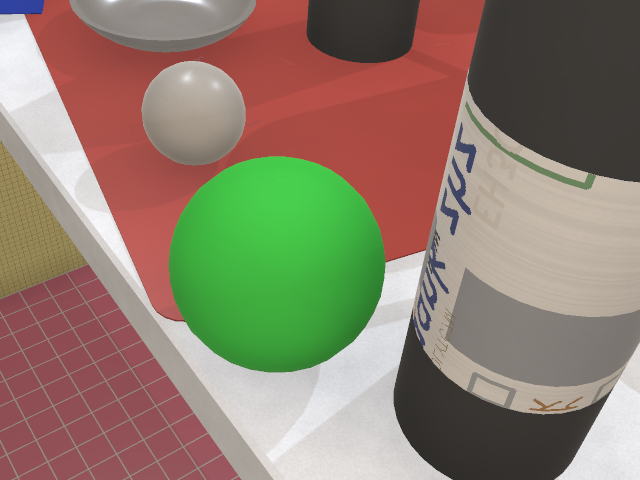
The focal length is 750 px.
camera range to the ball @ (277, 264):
8 inches
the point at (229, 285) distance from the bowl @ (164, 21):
10 inches
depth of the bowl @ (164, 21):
16 inches
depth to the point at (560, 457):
8 inches
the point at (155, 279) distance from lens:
11 inches
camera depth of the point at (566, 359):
7 inches
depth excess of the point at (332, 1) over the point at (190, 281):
7 inches
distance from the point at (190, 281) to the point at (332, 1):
9 inches
